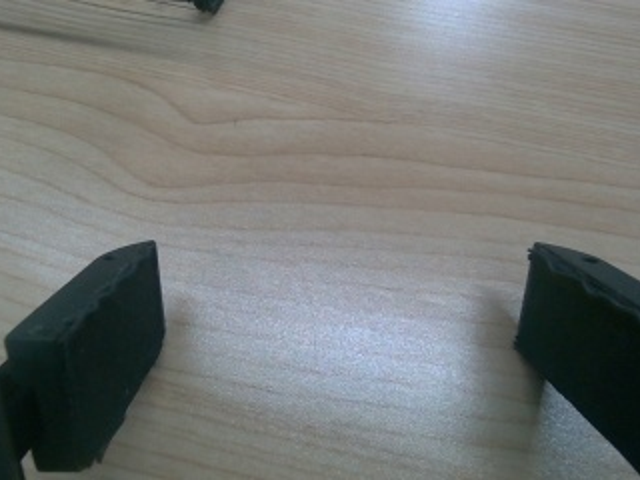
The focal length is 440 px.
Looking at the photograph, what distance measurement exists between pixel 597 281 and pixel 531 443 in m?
0.044

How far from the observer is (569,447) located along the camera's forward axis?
9.5cm

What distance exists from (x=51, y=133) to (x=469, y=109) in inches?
5.11

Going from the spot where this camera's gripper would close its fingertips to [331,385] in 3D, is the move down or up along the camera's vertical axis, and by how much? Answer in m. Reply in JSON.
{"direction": "down", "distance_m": 0.026}

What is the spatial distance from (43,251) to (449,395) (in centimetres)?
10.7

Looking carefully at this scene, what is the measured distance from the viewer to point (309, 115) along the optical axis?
13.5 centimetres

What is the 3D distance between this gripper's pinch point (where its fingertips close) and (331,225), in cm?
1.2

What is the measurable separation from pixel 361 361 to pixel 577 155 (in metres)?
0.092

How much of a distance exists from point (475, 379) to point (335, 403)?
0.033 metres

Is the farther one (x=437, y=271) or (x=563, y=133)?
(x=563, y=133)

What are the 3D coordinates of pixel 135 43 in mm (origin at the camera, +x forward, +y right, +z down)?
(147, -64, -68)

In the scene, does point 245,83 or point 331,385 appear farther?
point 245,83

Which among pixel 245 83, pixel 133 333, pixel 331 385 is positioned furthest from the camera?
pixel 245 83

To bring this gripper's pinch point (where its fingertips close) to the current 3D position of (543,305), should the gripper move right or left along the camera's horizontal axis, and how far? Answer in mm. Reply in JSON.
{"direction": "right", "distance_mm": 37}

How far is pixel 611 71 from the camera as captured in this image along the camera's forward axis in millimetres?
150

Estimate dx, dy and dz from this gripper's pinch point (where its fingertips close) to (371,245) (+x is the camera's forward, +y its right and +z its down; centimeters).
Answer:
(0.3, 0.9, -0.5)

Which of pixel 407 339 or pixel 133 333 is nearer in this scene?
pixel 133 333

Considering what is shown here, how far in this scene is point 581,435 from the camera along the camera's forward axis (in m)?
0.096

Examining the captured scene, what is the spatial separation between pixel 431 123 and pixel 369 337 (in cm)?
7.1

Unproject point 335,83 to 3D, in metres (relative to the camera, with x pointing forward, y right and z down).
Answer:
(0.142, 0.005, -0.051)

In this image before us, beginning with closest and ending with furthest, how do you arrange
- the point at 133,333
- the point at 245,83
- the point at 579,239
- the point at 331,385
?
the point at 133,333, the point at 331,385, the point at 579,239, the point at 245,83

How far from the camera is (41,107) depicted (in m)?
0.133

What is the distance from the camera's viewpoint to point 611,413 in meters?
0.069

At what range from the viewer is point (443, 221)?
121 millimetres

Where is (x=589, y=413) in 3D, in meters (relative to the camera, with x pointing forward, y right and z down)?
(0.073, 0.044, 0.029)

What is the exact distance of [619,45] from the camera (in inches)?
6.13

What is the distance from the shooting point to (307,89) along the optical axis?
140 mm
